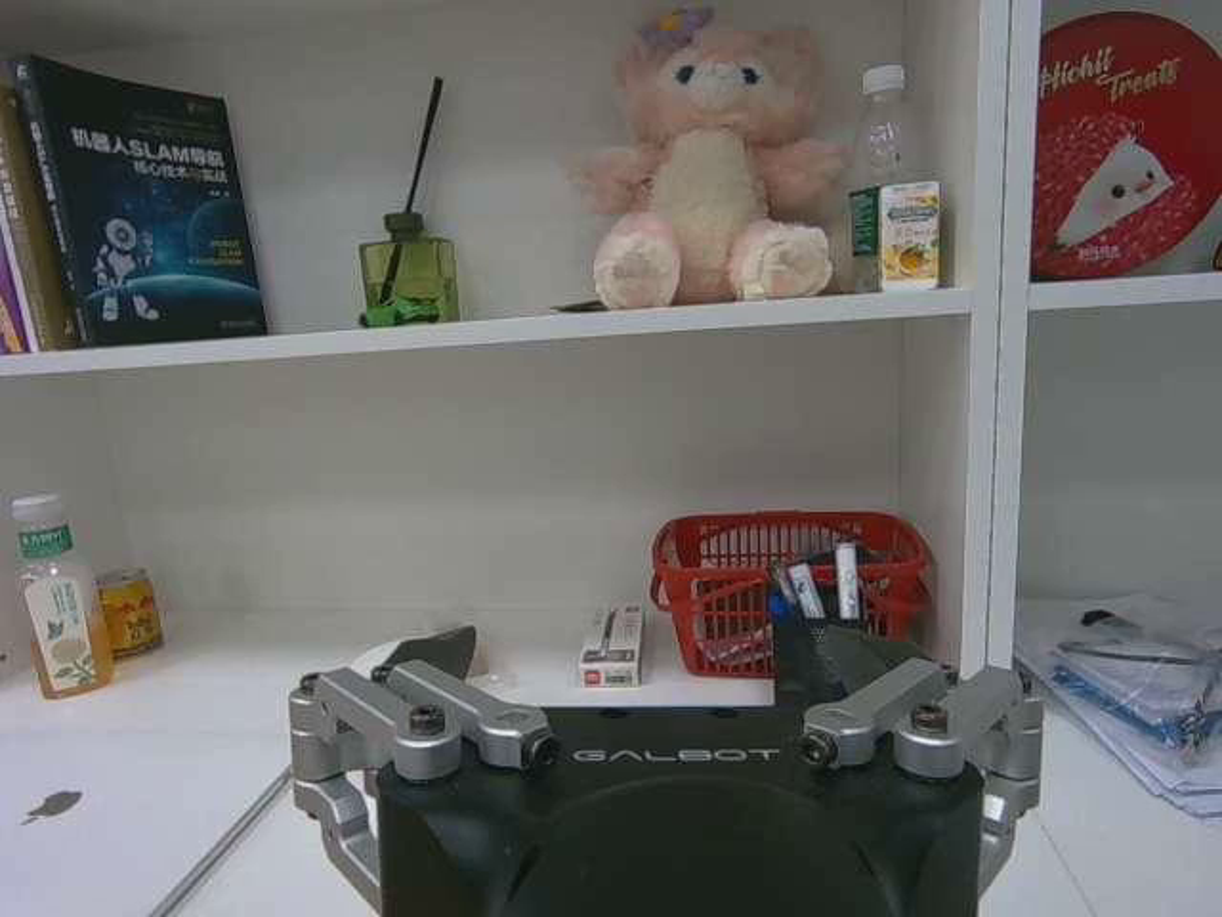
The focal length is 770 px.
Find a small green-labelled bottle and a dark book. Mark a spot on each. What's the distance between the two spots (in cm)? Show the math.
Small green-labelled bottle: at (409, 276), depth ≈ 83.0 cm
Dark book: at (138, 170), depth ≈ 76.2 cm
Offset in the image plane ≈ 26.8 cm
Depth offset = 83.0 - 76.2 = 6.8 cm
Total distance = √(offset in the image plane² + depth offset²) = √(26.8² + 6.8²) = 27.6 cm
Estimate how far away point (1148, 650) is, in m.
0.631
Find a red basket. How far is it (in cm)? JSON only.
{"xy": [749, 539], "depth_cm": 86.3}
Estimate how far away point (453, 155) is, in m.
0.825
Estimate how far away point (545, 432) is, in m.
0.885
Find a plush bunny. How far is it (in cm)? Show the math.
Location: (722, 163)
Edges: (586, 164), (831, 146)
Span in the image = √((831 - 586)² + (164 - 146)²) = 246 px
Real span ≈ 21.2 cm
Distance from the camera = focal length · real span / span in the image = 770 · 21.2 / 246 = 66.4 cm
